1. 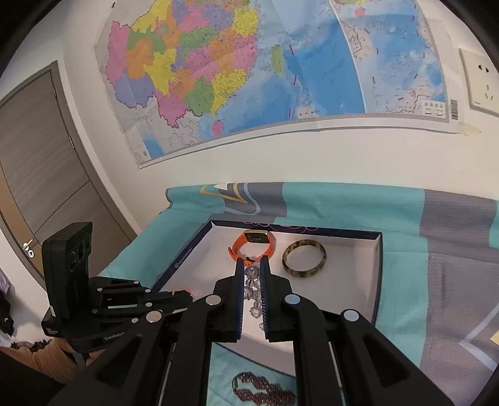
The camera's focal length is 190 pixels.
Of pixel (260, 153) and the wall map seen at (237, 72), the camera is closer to the wall map seen at (237, 72).
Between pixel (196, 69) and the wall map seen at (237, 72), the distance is 10 cm.
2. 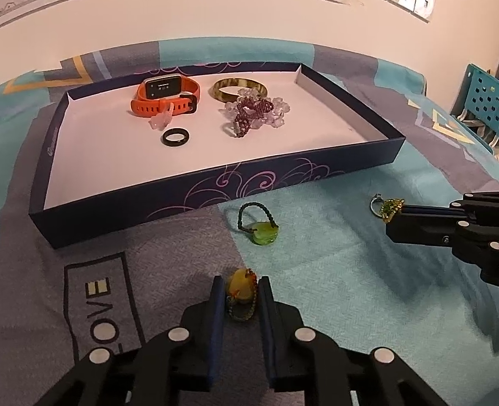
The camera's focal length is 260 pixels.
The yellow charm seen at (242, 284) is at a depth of 12 cm.
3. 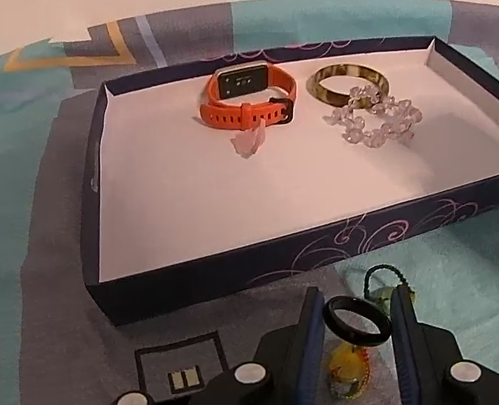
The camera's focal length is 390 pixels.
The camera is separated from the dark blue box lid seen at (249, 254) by 16 cm.
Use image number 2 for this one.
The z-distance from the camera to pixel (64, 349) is 9 cm.
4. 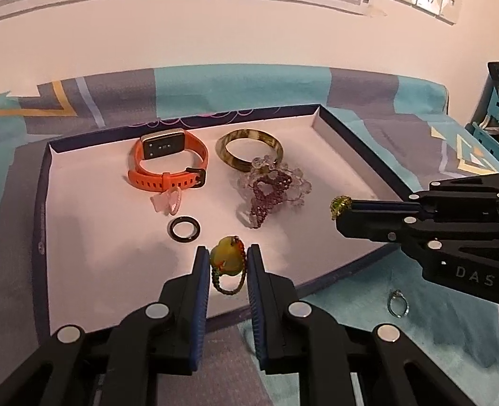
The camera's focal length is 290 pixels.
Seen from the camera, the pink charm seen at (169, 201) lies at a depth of 22 cm.
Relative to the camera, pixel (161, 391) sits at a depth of 13 cm.
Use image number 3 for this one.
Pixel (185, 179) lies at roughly 23 cm from the camera.
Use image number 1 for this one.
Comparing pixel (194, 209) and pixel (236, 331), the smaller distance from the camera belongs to pixel (236, 331).
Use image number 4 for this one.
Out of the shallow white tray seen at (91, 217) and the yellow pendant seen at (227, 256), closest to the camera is the yellow pendant.
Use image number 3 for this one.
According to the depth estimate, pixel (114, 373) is 15 cm from the camera.
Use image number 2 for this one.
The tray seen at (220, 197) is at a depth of 16 cm.
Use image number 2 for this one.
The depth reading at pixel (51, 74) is 25 cm.
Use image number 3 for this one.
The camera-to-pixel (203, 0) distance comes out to 35 cm.
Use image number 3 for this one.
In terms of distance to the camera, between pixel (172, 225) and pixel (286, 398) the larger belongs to pixel (172, 225).
